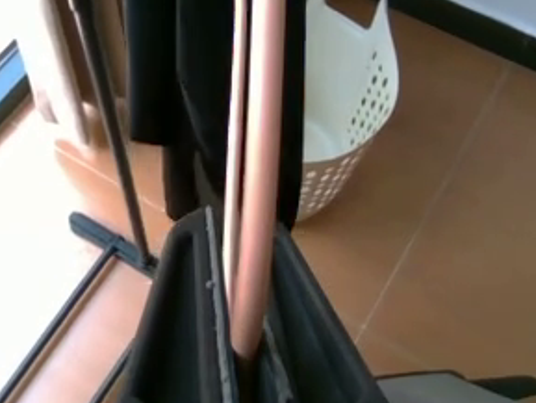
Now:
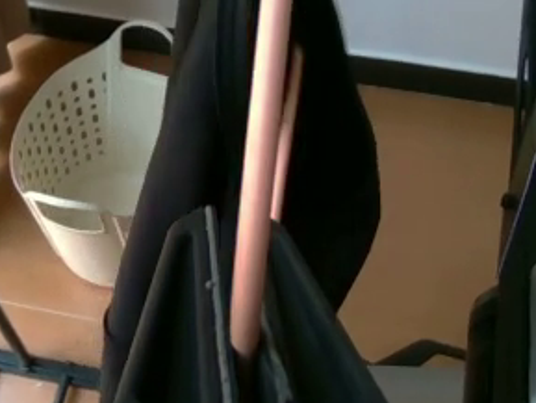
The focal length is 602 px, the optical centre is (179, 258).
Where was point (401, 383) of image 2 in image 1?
out of view
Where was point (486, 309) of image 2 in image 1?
out of view
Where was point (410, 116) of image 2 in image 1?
out of view
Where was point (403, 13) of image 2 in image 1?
out of view
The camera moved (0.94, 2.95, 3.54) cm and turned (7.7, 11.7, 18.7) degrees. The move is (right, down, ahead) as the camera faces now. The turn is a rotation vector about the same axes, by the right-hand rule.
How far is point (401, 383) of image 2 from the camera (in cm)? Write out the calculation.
In image 1: out of view, so can't triangulate
Depth by eye ≈ 97.0 cm
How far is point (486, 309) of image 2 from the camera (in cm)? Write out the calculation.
In image 1: out of view, so can't triangulate
Depth by eye ≈ 45.3 cm
